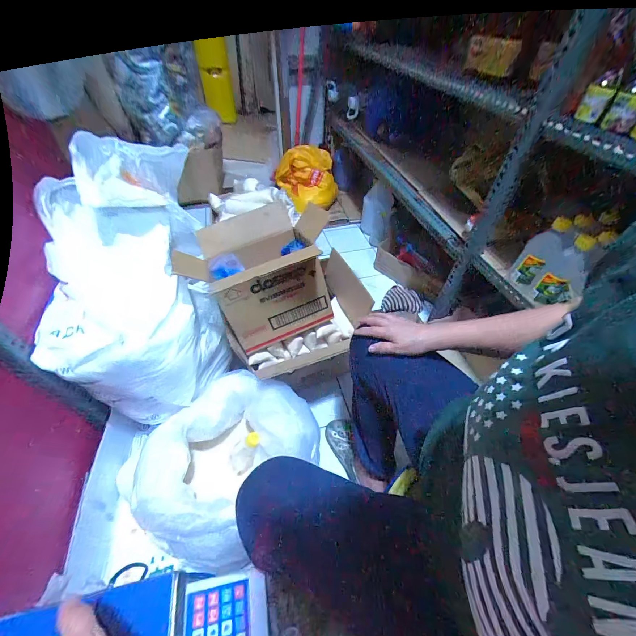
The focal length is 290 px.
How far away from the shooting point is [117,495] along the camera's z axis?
717 millimetres

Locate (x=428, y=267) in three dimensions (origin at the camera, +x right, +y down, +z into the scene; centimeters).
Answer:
(42.5, -19.4, 111.2)

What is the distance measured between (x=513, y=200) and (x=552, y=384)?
0.641m

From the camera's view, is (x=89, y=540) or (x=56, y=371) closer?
(x=56, y=371)

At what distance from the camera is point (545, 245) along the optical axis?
0.632 metres

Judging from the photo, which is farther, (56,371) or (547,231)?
(547,231)

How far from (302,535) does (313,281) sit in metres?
0.481

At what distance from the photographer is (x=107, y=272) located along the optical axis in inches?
26.93

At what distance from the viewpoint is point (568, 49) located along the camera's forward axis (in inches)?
18.33

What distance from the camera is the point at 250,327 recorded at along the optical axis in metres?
0.711

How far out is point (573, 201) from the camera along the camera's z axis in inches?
23.13

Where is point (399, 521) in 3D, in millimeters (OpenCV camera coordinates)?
(112, 277, 394)

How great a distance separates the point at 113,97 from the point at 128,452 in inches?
58.25

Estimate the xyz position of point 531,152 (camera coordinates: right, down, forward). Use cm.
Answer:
(43.3, -33.5, 58.5)

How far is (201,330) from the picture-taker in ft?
2.537

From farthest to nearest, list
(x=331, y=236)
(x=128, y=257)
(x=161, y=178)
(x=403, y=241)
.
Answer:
(x=331, y=236)
(x=403, y=241)
(x=161, y=178)
(x=128, y=257)

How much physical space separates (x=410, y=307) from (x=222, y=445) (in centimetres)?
84.1

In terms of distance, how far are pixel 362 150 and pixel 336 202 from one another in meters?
0.294

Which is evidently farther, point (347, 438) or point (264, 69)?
point (264, 69)

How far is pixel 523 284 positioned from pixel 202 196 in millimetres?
1793

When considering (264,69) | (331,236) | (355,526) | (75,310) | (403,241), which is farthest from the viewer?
(264,69)

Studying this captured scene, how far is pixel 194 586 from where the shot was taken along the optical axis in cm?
34.8

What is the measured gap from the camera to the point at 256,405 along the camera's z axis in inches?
26.49
